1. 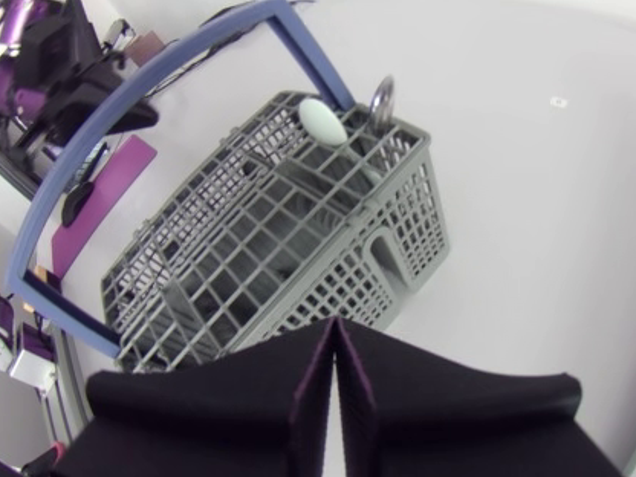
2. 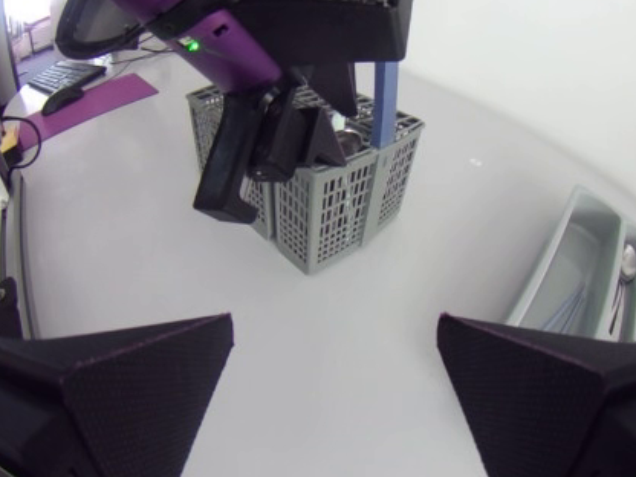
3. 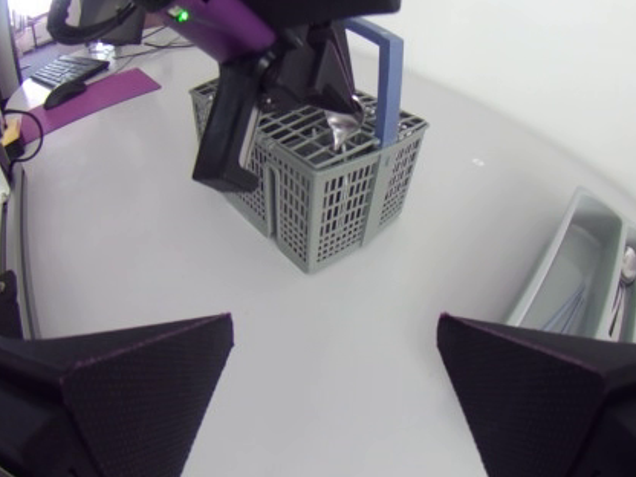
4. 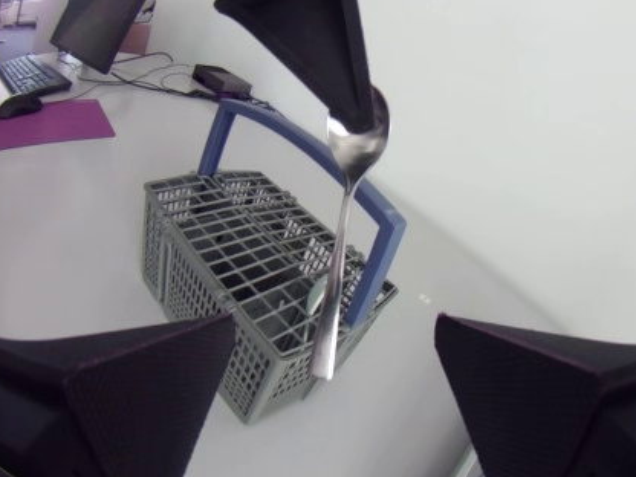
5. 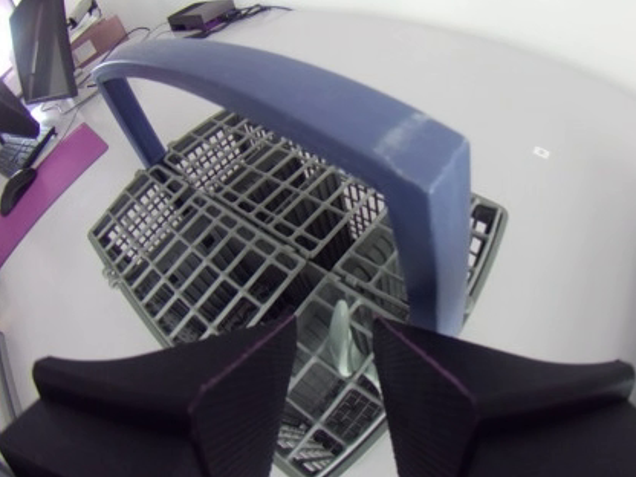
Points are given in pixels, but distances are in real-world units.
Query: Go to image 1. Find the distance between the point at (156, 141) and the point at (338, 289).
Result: 62.1 centimeters
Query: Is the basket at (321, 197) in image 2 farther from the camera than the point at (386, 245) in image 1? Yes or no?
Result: yes
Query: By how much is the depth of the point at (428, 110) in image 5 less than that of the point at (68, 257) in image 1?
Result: 19.2 centimeters
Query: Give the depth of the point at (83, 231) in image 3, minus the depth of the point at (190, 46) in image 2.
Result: 22.7 centimeters
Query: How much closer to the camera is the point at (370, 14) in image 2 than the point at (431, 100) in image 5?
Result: 29.8 centimeters
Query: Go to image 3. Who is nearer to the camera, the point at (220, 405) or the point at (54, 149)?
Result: the point at (220, 405)
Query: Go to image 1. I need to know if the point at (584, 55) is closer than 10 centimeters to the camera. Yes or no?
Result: no
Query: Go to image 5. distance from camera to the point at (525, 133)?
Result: 33.8 centimeters
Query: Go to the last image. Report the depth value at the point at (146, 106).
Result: 58.3 centimeters
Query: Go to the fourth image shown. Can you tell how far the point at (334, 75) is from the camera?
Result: 12.7 centimeters
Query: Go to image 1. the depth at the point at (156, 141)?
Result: 65.4 centimeters
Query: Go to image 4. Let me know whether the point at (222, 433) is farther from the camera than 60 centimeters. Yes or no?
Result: no
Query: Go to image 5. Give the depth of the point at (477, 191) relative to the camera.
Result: 30.4 centimeters
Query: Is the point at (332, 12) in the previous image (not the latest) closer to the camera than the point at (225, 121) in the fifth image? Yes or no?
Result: yes
